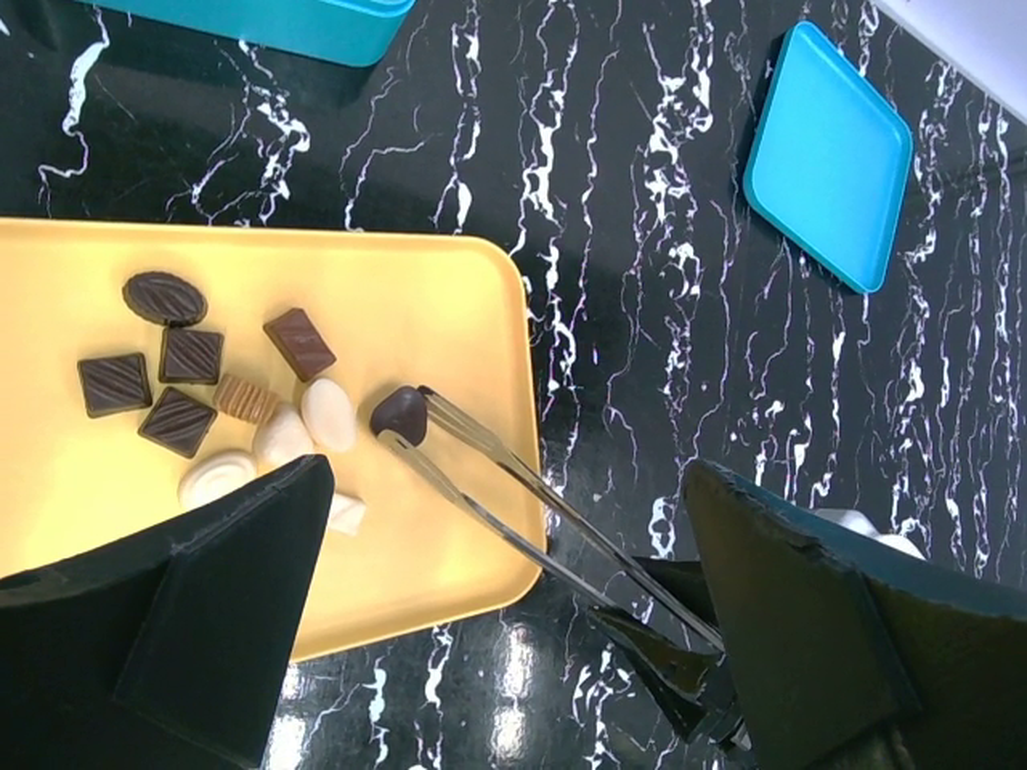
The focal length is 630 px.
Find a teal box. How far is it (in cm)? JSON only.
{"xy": [350, 32], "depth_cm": 32.3}
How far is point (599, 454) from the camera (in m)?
0.426
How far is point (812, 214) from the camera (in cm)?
54.1
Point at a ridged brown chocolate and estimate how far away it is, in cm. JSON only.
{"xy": [158, 297], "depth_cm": 29.0}
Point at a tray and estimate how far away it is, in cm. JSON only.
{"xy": [411, 308], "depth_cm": 36.3}
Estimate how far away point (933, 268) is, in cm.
63.5
